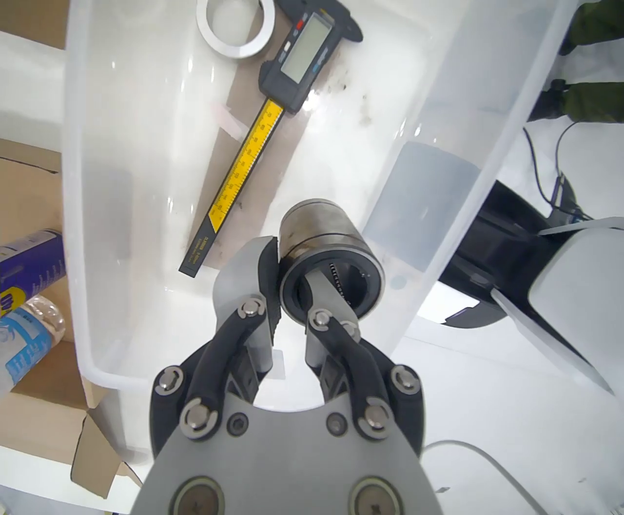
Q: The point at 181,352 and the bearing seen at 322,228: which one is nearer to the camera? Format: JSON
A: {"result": "bearing seen at 322,228"}
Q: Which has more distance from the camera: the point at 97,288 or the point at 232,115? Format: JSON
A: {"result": "point at 232,115"}
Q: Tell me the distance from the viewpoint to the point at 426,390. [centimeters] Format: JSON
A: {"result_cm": 140.9}
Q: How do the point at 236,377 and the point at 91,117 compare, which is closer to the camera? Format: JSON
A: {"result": "point at 236,377"}
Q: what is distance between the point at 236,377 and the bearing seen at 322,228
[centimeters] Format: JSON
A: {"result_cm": 8.3}
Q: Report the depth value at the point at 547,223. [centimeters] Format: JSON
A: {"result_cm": 61.7}
